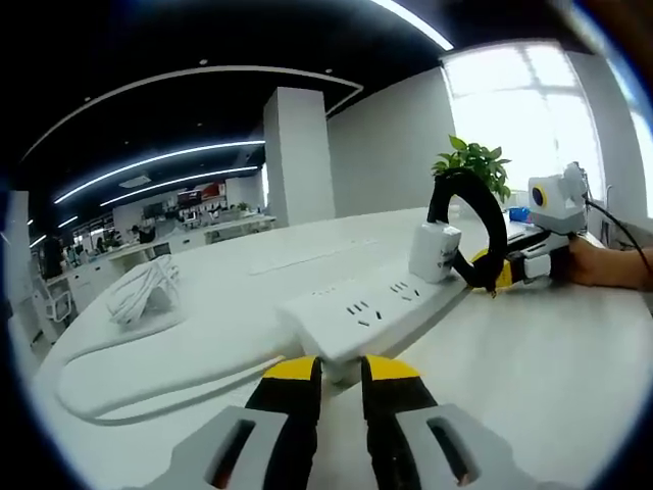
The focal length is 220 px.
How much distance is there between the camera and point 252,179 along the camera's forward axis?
5.07 metres

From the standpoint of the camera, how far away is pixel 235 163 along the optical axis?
15.645 feet

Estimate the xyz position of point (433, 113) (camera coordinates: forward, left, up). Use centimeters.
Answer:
(200.5, -116.6, 174.1)

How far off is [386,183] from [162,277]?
3.09m

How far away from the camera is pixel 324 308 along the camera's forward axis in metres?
0.14

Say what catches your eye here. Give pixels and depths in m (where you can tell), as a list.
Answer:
- coiled white cord [143,289]
- white power strip [375,306]: 0.145 m
- white charger [436,251]: 0.165 m
- white counter [551,368]
- black looped cable [482,209]
- bright window [531,102]

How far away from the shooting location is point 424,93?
196.6 cm

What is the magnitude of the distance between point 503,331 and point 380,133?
3.29 metres

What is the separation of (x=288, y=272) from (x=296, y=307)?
0.19 m

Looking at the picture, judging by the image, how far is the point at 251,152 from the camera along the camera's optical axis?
4.64m

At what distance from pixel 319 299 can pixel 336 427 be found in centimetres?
8.9

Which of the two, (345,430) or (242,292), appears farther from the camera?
(242,292)

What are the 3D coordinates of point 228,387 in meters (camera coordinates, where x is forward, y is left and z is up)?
(0.109, 0.071, -0.085)

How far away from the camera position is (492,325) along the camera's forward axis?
0.459 ft

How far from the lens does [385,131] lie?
2688mm

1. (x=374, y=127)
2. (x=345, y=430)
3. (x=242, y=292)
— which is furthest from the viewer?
(x=374, y=127)

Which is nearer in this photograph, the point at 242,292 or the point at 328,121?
the point at 242,292

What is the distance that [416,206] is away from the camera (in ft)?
8.62
